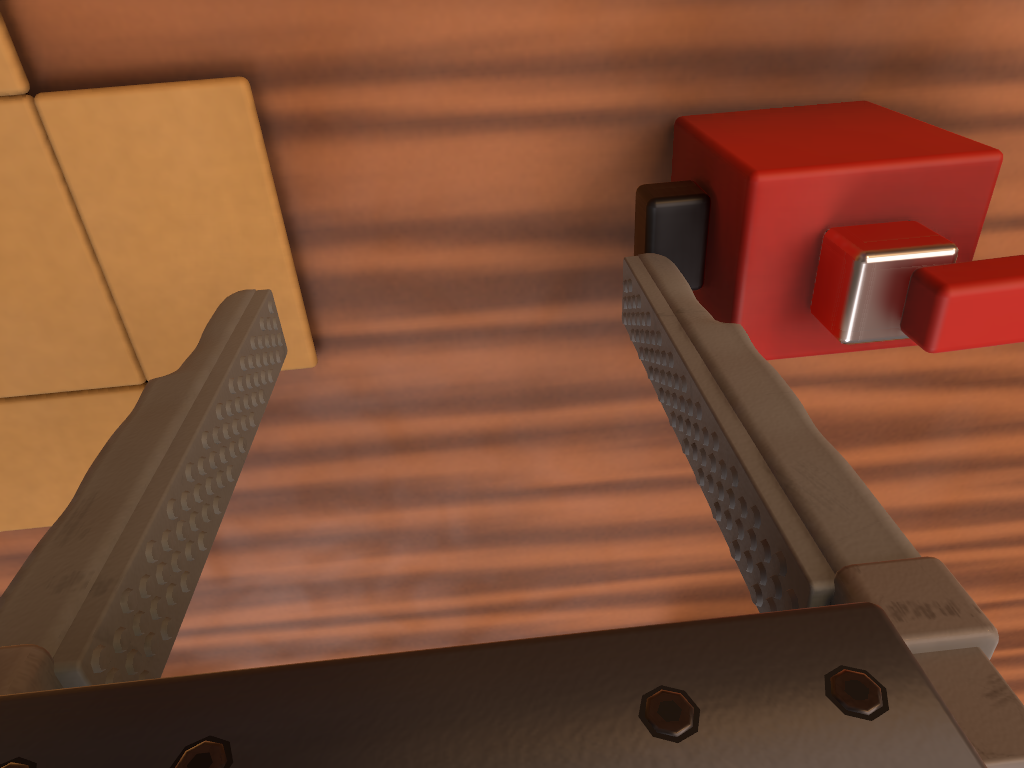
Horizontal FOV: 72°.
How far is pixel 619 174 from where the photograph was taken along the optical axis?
0.623 feet

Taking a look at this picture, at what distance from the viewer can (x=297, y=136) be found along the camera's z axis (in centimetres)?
17.8

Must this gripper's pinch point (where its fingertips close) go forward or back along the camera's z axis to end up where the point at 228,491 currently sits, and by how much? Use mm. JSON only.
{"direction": "back", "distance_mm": 43}

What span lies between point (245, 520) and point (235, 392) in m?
0.129

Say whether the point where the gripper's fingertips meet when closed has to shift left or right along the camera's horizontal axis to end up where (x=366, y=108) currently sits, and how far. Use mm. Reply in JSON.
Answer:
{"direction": "left", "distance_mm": 22}

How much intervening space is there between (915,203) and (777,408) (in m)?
0.068

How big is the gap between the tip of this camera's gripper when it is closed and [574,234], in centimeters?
5.0

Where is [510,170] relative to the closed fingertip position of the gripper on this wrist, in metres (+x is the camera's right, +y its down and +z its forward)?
(0.014, -0.038, 0.020)

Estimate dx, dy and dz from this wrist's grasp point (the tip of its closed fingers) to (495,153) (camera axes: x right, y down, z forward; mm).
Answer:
(10, -42, 18)

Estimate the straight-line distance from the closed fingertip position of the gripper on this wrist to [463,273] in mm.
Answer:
37

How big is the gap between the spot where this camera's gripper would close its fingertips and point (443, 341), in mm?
47

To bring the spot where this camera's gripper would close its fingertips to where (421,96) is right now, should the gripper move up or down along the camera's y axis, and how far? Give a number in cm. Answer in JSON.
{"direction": "up", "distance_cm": 5.3}

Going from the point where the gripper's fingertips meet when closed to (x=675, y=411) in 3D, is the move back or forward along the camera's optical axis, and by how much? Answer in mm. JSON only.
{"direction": "back", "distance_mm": 36}

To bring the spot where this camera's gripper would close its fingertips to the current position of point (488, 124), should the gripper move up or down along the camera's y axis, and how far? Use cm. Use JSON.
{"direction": "up", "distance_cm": 4.8}

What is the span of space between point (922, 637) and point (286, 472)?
200 mm

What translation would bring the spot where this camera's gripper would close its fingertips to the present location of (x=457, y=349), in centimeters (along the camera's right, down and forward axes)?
(-0.3, 0.8, 4.8)

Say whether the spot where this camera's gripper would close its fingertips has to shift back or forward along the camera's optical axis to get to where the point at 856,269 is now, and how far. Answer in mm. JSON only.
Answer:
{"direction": "back", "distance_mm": 34}

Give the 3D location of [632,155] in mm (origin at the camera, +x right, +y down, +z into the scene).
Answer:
(32, -61, 187)

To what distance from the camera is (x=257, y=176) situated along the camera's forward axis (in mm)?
176

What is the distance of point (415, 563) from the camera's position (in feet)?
0.855
